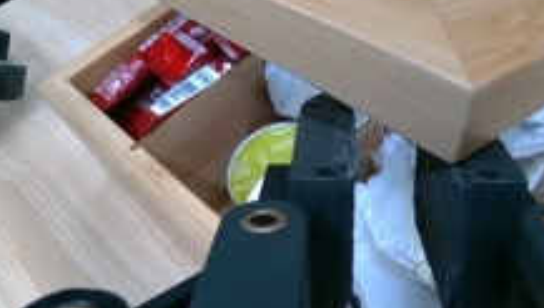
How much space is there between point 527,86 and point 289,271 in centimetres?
4.7

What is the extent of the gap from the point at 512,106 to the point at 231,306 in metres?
0.051

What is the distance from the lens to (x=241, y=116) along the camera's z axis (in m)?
0.253

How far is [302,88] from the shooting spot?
0.722 ft

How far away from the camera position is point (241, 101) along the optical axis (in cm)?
24.9

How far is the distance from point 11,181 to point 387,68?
1.047ft

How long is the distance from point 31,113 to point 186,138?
0.190m

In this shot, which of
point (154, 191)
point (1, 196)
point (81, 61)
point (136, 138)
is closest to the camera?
point (154, 191)

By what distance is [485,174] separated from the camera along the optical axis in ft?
0.237

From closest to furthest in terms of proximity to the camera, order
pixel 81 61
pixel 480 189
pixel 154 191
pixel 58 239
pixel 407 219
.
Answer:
pixel 480 189 → pixel 407 219 → pixel 154 191 → pixel 81 61 → pixel 58 239

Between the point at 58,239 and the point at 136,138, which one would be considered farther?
the point at 58,239

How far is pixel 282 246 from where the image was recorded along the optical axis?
0.067m

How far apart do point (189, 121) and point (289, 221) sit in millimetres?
171

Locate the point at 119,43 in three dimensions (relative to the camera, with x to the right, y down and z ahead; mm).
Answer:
(-73, -54, 273)

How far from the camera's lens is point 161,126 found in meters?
0.228

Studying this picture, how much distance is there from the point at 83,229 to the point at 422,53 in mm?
266

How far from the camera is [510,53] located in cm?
7.8

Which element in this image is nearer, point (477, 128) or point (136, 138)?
point (477, 128)

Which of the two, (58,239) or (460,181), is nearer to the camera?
(460,181)

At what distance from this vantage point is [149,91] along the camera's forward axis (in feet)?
0.927

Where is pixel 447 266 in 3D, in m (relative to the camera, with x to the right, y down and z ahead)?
(0.026, 0.017, 0.079)

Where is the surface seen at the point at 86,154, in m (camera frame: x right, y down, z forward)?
(-0.110, -0.001, 0.343)

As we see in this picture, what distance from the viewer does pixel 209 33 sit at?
25.3 centimetres
